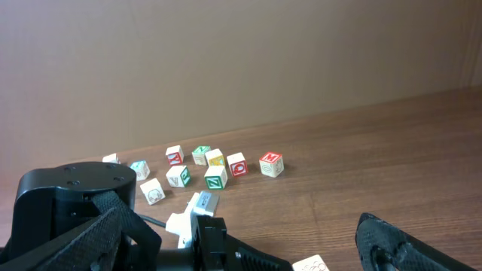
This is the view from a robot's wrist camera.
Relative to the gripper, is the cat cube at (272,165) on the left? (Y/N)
N

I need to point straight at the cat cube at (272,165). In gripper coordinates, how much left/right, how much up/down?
right: 0.056 metres; down: 0.150 metres

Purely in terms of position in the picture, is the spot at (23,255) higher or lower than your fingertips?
lower

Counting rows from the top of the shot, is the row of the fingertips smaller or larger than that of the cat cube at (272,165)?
larger

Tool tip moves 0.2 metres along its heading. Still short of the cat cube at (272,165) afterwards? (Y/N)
Y

